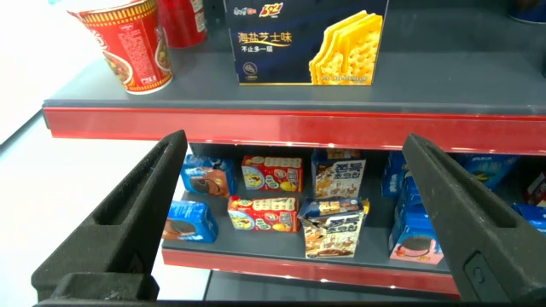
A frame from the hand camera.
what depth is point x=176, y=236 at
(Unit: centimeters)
64.0 cm

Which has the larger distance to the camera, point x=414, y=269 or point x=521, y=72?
point x=414, y=269

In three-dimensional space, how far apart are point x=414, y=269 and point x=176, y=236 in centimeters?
51.1 cm

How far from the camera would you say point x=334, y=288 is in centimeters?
70.5 cm

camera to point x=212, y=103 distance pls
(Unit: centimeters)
33.3 cm

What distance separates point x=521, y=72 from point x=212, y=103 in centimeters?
36.0 cm

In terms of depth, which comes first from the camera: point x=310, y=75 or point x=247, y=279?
point x=310, y=75

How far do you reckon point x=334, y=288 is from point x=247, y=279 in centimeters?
22.7 cm

